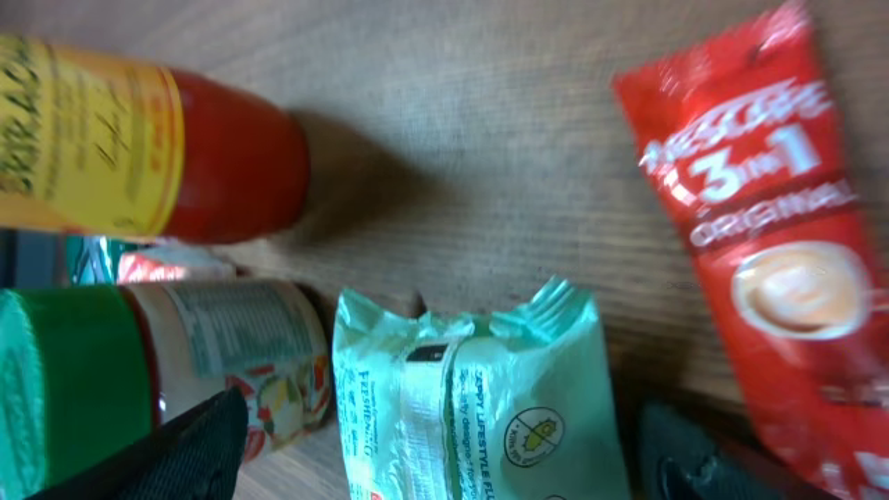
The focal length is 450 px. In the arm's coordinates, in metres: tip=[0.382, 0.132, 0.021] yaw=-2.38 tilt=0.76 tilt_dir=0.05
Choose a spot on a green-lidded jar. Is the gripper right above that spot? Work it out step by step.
Green-lidded jar: pixel (75, 381)
Going straight down, the gripper lands at: (439, 414)
Offset right in the image: about -0.074 m
Offset up in the image: about 0.003 m
Image right, in the arm's axes = (cos(yaw), sin(yaw)) = (cos(-2.38), sin(-2.38)) = (-0.724, -0.690)
Image up, in the arm's axes = (-sin(yaw), cos(yaw)) = (0.690, -0.724)
Move = offset right * image right + offset up * image up = -0.074 * (-0.724, -0.690) + 0.003 * (0.690, -0.724) = (0.056, 0.049) m
Target = tip + move = (0.382, 0.132) + (0.056, 0.049) = (0.438, 0.181) m
Length of the move = sqrt(0.056^2 + 0.049^2) = 0.074 m
Lined up (within 0.02 m)? 0.074 >= 0.02, so no
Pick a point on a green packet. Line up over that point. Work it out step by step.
Green packet: pixel (477, 407)
Going straight down, the gripper lands at: (439, 414)
Offset right in the image: about 0.012 m
Offset up in the image: about 0.004 m
Image right, in the arm's axes = (cos(yaw), sin(yaw)) = (cos(-2.38), sin(-2.38)) = (-0.724, -0.690)
Image up, in the arm's axes = (-sin(yaw), cos(yaw)) = (0.690, -0.724)
Move = offset right * image right + offset up * image up = 0.012 * (-0.724, -0.690) + 0.004 * (0.690, -0.724) = (-0.006, -0.011) m
Target = tip + move = (0.382, 0.132) + (-0.006, -0.011) = (0.376, 0.121) m
Length of the move = sqrt((-0.006)^2 + (-0.011)^2) = 0.013 m
Lined up before moving (within 0.02 m)? 0.013 < 0.02, so yes
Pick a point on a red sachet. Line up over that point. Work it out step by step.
Red sachet: pixel (729, 109)
Going straight down, the gripper lands at: (439, 414)
Offset right in the image: about 0.052 m
Offset up in the image: about 0.061 m
Image right, in the arm's axes = (cos(yaw), sin(yaw)) = (cos(-2.38), sin(-2.38)) = (-0.724, -0.690)
Image up, in the arm's axes = (-sin(yaw), cos(yaw)) = (0.690, -0.724)
Move = offset right * image right + offset up * image up = 0.052 * (-0.724, -0.690) + 0.061 * (0.690, -0.724) = (0.004, -0.080) m
Target = tip + move = (0.382, 0.132) + (0.004, -0.080) = (0.386, 0.052) m
Length of the move = sqrt(0.004^2 + (-0.080)^2) = 0.080 m
Lined up before moving (within 0.02 m)? 0.080 >= 0.02, so no
